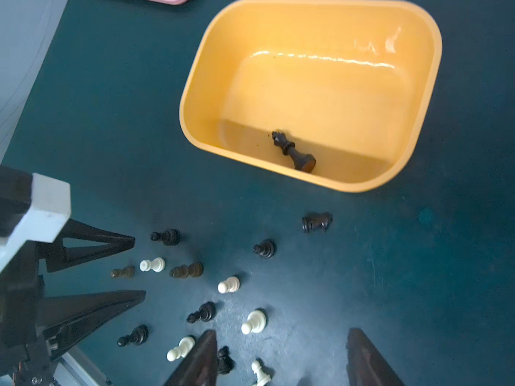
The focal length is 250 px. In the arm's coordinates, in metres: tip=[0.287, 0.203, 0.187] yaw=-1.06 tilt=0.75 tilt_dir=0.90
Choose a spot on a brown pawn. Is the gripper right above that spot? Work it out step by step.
Brown pawn: pixel (185, 271)
Spot straight below the gripper: (330, 296)
Error right in the image ≈ -0.163 m
Error up in the image ≈ 0.022 m
Image right, in the arm's axes = (cos(yaw), sin(yaw)) = (cos(-1.06), sin(-1.06)) = (0.489, -0.872)
Image up, in the arm's axes = (-sin(yaw), cos(yaw)) = (0.872, 0.489)
Move = error right · image right + error up · image up = -0.163 · (0.489, -0.872) + 0.022 · (0.872, 0.489) = (-0.061, 0.153) m
New position = tip + move = (0.287, 0.203) + (-0.061, 0.153) = (0.226, 0.356) m
Distance to move = √((-0.061)² + 0.153²) = 0.165 m
Lined up (within 0.02 m)? 0.165 ≥ 0.02, so no
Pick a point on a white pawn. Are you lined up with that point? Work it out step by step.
White pawn: pixel (177, 349)
Spot straight below the gripper: (330, 296)
Error right in the image ≈ -0.173 m
Error up in the image ≈ -0.061 m
Image right, in the arm's axes = (cos(yaw), sin(yaw)) = (cos(-1.06), sin(-1.06)) = (0.489, -0.872)
Image up, in the arm's axes = (-sin(yaw), cos(yaw)) = (0.872, 0.489)
Move = error right · image right + error up · image up = -0.173 · (0.489, -0.872) + (-0.061) · (0.872, 0.489) = (-0.138, 0.121) m
New position = tip + move = (0.287, 0.203) + (-0.138, 0.121) = (0.149, 0.324) m
Distance to move = √((-0.138)² + 0.121²) = 0.184 m
Lined up (within 0.02 m)? 0.184 ≥ 0.02, so no
